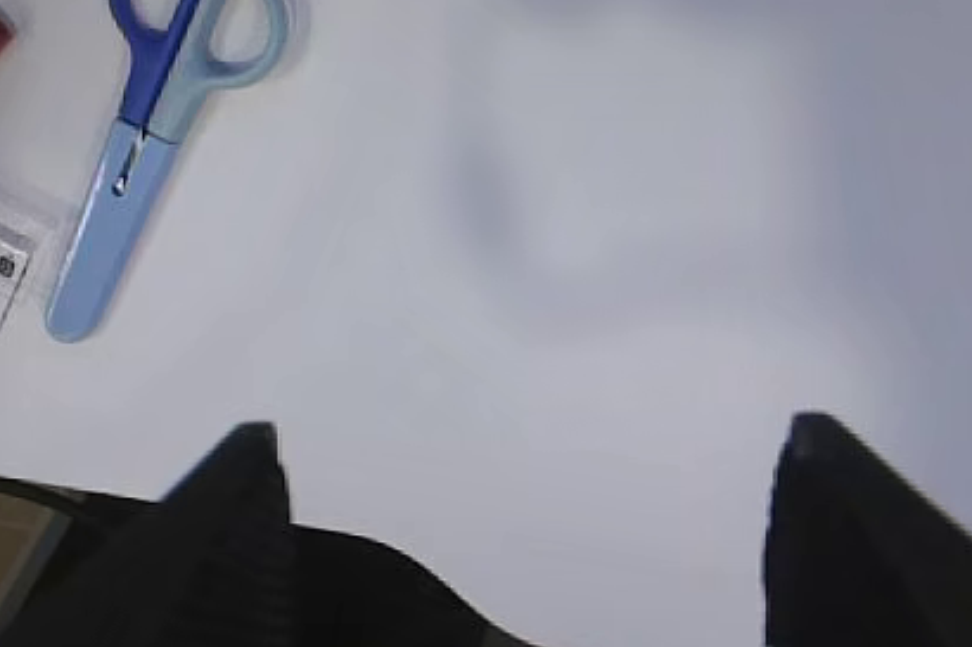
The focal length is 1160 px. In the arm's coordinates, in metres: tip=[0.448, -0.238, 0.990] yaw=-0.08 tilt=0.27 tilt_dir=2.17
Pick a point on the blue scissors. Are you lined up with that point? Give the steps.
Blue scissors: at (148, 122)
Going straight down, the gripper lands at: (634, 148)
Offset right in the picture ≈ -0.133 m
Offset up in the picture ≈ 0.004 m
Picture right, in the arm's axes = (cos(yaw), sin(yaw)) = (cos(-0.08), sin(-0.08)) = (0.997, -0.080)
Picture up, in the arm's axes = (-sin(yaw), cos(yaw)) = (0.080, 0.997)
Move = offset right × picture right + offset up × picture up = -0.133 × (0.997, -0.080) + 0.004 × (0.080, 0.997) = (-0.132, 0.015) m
New position = tip + move = (0.448, -0.238) + (-0.132, 0.015) = (0.316, -0.223) m
Length of the move = √((-0.132)² + 0.015²) = 0.133 m
Lined up (within 0.02 m)? 0.133 ≥ 0.02, so no
